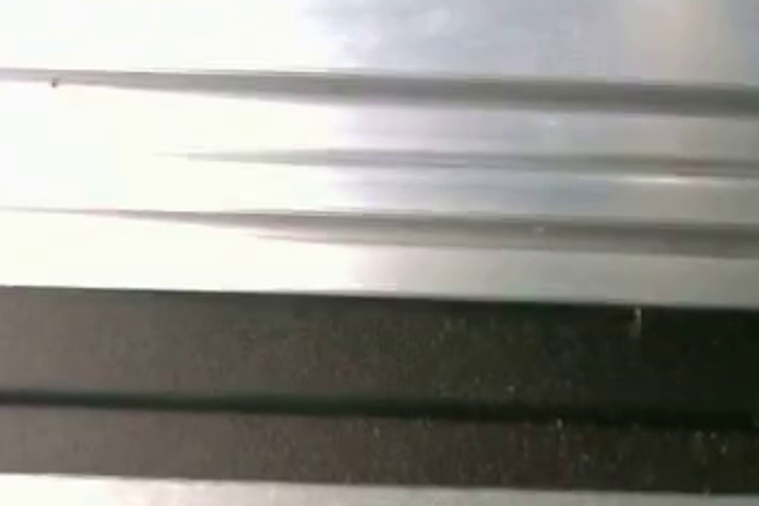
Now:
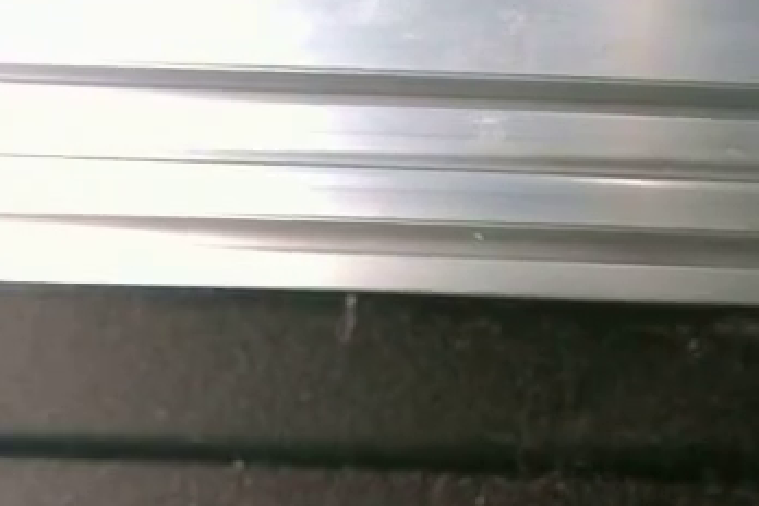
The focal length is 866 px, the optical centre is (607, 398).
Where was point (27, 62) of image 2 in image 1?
[120, 67]
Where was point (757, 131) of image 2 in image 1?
out of view
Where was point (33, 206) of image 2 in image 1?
[128, 201]
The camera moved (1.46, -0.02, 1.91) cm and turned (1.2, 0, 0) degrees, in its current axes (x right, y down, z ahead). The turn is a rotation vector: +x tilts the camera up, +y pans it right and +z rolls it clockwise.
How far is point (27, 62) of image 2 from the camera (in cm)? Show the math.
Same point in image 1: (120, 67)
Lens distortion: too large to triangulate
Depth by eye ≈ 22.4 cm
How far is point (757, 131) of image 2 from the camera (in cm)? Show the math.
Same point in image 1: out of view, so can't triangulate
Depth by eye ≈ 22.5 cm
